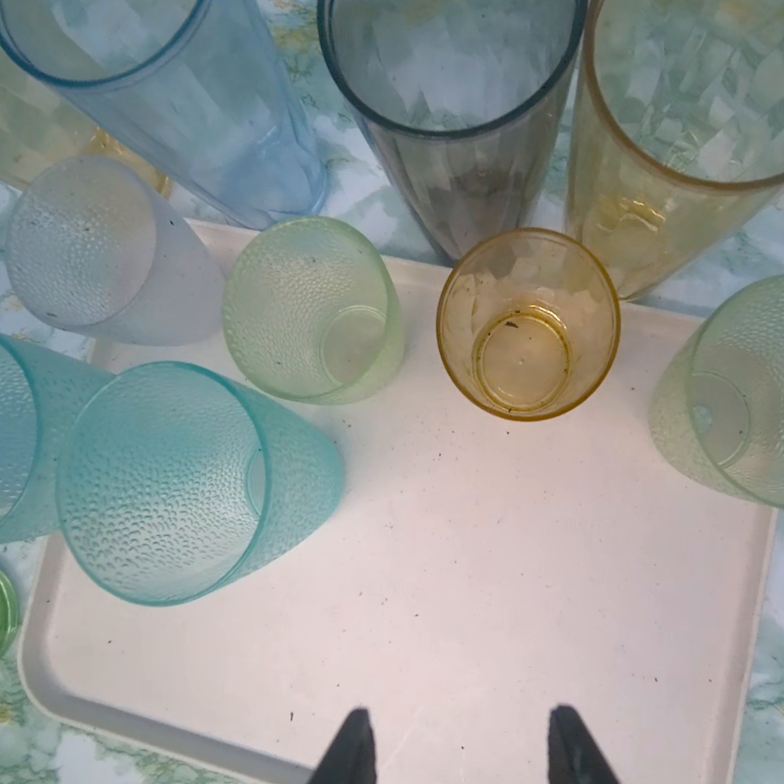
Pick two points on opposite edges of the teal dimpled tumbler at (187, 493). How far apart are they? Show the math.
Physical span ≈ 8.1 cm
Opposite edges: (122, 598), (252, 390)
Span in the image = √((252 - 122)² + (598 - 390)²) = 245 px
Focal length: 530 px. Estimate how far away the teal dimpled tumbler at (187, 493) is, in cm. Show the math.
Depth = focal length × physical span / span in the image = 530 × 8.1 / 245 = 17.5 cm
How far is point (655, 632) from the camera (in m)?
0.272
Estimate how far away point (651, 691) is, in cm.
27.0
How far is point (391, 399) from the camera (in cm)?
29.4
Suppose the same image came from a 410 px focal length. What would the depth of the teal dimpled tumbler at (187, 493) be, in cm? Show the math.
Depth = focal length × physical span / span in the image = 410 × 8.1 / 245 = 13.6 cm
